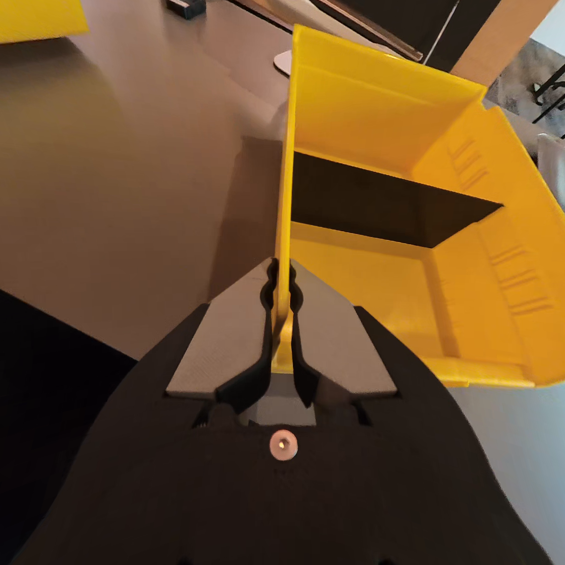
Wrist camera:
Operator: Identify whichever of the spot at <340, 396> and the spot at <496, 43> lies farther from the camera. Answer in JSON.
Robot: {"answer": "spot at <496, 43>"}
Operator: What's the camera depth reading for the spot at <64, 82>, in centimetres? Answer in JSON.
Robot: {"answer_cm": 26.4}
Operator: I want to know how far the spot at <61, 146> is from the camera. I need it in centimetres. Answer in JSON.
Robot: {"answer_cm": 22.8}
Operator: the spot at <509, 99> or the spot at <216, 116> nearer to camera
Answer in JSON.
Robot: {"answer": "spot at <216, 116>"}
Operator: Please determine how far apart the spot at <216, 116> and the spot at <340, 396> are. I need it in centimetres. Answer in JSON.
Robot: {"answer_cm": 34.7}
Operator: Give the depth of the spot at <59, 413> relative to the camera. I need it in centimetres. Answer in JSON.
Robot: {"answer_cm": 22.6}
